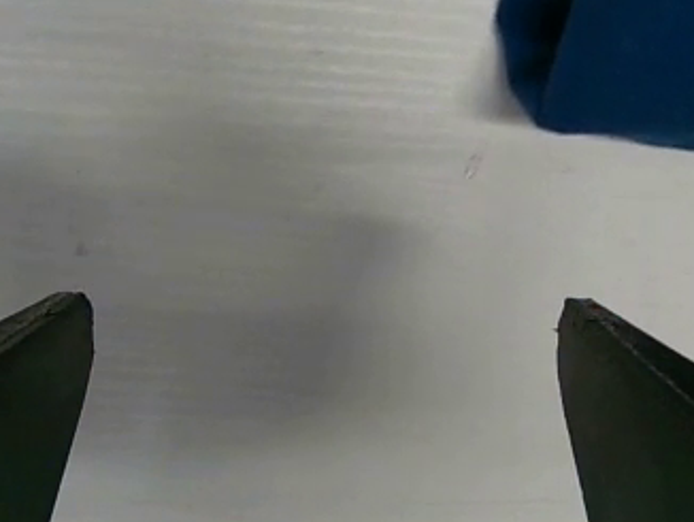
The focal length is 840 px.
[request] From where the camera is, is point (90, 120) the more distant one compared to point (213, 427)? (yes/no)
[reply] no
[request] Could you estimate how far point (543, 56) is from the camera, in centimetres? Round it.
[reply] around 19 centimeters
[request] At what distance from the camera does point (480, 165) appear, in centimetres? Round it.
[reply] around 21 centimeters
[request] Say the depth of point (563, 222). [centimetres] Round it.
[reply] around 22 centimeters
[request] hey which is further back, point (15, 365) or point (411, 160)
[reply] point (411, 160)
